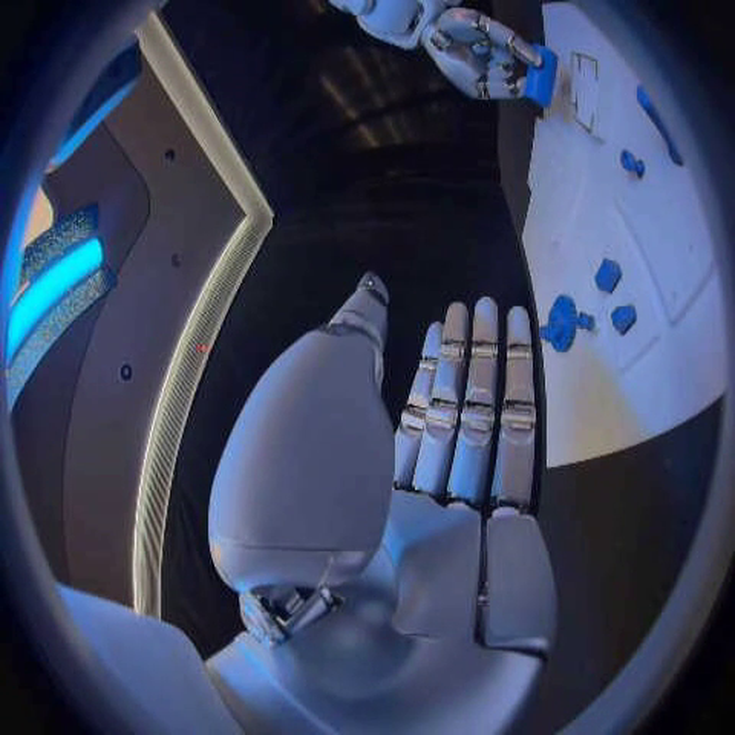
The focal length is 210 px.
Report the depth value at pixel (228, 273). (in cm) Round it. It's about 135cm away.
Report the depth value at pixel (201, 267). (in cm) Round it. It's about 119cm away.
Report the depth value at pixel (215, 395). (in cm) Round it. It's about 105cm away.
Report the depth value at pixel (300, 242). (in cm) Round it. It's about 119cm away.
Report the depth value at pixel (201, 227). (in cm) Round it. It's about 113cm away.
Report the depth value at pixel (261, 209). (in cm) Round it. It's about 151cm away.
